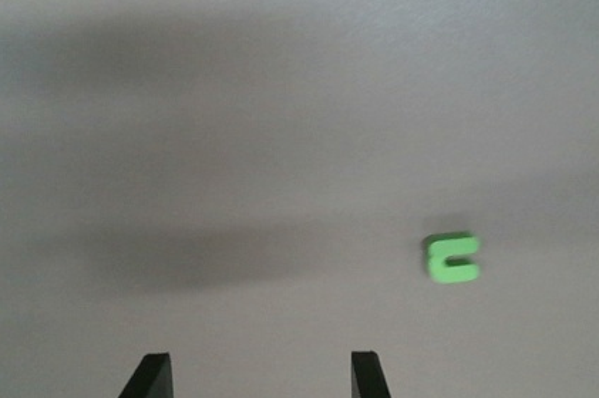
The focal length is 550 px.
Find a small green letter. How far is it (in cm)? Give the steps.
Pixel: (444, 269)
Endpoints: (452, 233), (452, 282)
Size in the image = 282 - 233 = 49 px
True size ≈ 2.5 cm
Distance from the camera = focal length * true size / size in the image = 550 * 2.5 / 49 = 28.1 cm
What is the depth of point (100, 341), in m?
0.28
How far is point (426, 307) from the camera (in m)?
0.28
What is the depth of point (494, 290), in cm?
27.9
